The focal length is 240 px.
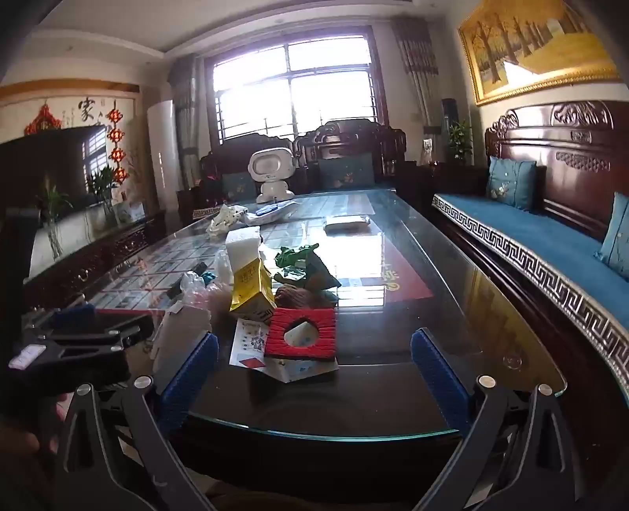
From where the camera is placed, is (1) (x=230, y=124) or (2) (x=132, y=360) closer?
(2) (x=132, y=360)

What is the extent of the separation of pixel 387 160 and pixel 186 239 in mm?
1963

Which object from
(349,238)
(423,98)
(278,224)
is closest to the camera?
(349,238)

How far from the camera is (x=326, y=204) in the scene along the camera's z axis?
99.5 centimetres

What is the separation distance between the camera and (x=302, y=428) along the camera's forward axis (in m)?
0.158

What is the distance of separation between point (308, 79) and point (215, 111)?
111.3cm

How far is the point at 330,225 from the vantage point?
63.0 centimetres

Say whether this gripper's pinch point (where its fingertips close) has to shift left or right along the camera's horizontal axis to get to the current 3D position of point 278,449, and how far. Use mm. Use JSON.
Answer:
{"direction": "left", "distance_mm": 28}

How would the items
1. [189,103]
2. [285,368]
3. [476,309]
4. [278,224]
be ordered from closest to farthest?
[285,368]
[476,309]
[278,224]
[189,103]

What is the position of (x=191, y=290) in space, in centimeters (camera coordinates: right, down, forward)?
(-15.1, 3.3, 27.2)

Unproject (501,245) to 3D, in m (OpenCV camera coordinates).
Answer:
(0.719, -0.069, 0.716)

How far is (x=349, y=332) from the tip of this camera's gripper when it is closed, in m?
0.145

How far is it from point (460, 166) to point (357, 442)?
71.70 inches

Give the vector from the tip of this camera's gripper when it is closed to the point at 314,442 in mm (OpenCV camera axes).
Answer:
(-1, 98, 17)

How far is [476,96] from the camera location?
4.476 ft

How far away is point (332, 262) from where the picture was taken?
1.463 feet

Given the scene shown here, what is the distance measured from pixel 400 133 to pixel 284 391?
94.25 inches

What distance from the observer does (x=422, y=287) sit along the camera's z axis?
325 mm

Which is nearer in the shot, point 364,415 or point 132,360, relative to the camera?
point 364,415

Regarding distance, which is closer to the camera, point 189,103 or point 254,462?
point 254,462

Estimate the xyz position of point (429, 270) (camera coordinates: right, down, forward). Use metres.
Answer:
(0.192, 0.011, 0.368)

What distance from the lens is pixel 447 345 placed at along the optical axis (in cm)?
21.5

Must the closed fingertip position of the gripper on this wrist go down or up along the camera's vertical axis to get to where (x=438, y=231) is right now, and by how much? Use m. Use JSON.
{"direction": "up", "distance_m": 0.117}

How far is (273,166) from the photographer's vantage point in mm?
1187

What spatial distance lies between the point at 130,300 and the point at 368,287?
1.471 feet

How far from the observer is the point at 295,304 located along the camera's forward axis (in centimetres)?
29.5

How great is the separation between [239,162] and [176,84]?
141.8 cm
